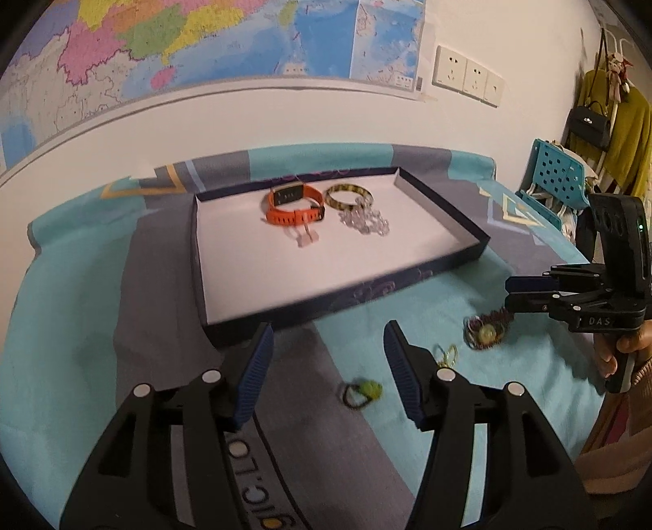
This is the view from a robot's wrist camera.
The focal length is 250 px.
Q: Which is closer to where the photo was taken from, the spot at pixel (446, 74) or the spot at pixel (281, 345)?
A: the spot at pixel (281, 345)
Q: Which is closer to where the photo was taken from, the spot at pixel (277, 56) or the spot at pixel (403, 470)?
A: the spot at pixel (403, 470)
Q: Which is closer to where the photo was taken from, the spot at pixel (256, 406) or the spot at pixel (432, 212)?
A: the spot at pixel (256, 406)
